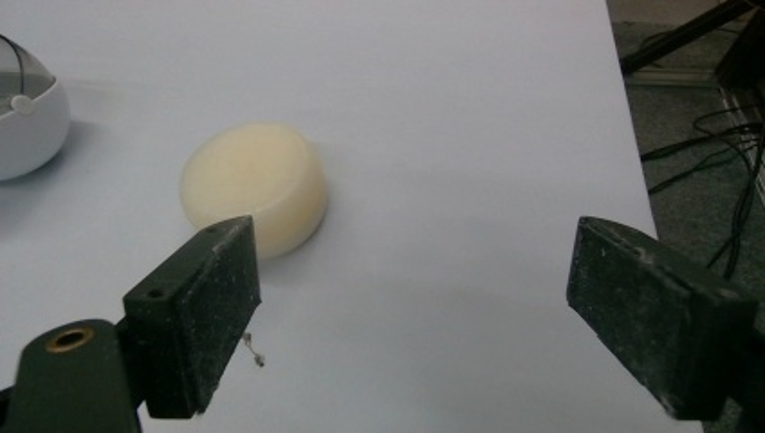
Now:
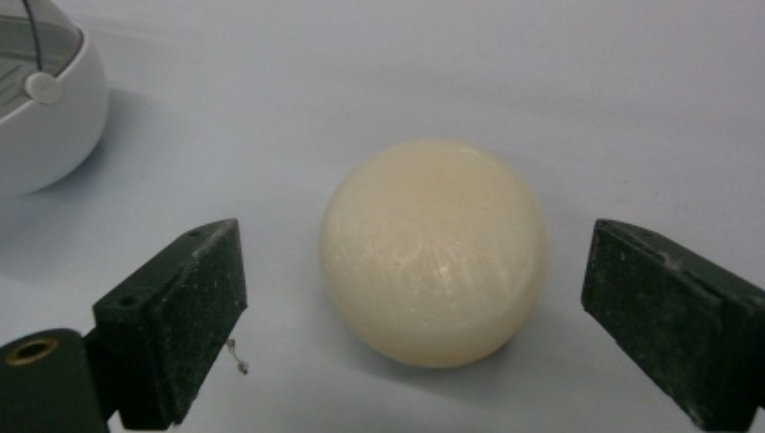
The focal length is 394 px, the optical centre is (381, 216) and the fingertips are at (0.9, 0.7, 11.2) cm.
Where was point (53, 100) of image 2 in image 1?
[28, 112]
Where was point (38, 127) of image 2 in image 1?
[16, 129]
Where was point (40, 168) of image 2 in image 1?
[14, 159]
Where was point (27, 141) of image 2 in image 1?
[8, 138]
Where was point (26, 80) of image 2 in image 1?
[11, 99]
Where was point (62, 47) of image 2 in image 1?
[39, 84]
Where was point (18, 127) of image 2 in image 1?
[3, 127]
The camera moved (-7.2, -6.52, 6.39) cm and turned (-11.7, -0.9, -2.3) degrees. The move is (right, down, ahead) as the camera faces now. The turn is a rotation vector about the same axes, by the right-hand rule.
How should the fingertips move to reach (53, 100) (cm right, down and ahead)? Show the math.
In image 1: (28, 112)
Lens distortion: small
With the camera's turn undone = (28, 112) rotated by (11.7, 0.9, 2.3) degrees = (17, 6)
Disparity in y = 6 - 100 = -94 px
Pixels from centre = 6 - 216 = -210 px
Depth = (focal length * move down - pixels from centre * move ahead) / disparity = (394 * (-6.52) - (-210) * 6.39) / (-94) = (-2568.88 - (-1341.9)) / (-94) = -1226.98 / (-94) = 13.1 cm
Right of the camera: about -11.1 cm
Down from the camera: about -3.9 cm
Offset = (right, down, depth) - fingertips = (-11.1, -3.9, 13.1) - (0.9, 0.7, 11.2) = (-12.0, -4.6, 1.9) cm
Is that point where the fingertips would close? no
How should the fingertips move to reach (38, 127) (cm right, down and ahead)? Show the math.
In image 1: (16, 129)
Lens distortion: small
With the camera's turn undone = (16, 129) rotated by (11.7, 0.9, 2.3) degrees = (7, 26)
Disparity in y = 26 - 127 = -101 px
Pixels from centre = 26 - 216 = -190 px
Depth = (focal length * move down - pixels from centre * move ahead) / disparity = (394 * (-6.52) - (-190) * 6.39) / (-101) = (-2568.88 - (-1214.1)) / (-101) = -1354.78 / (-101) = 13.4 cm
Right of the camera: about -11.8 cm
Down from the camera: about -3.1 cm
Offset = (right, down, depth) - fingertips = (-11.8, -3.1, 13.4) - (0.9, 0.7, 11.2) = (-12.7, -3.8, 2.2) cm
Is that point where the fingertips would close? no
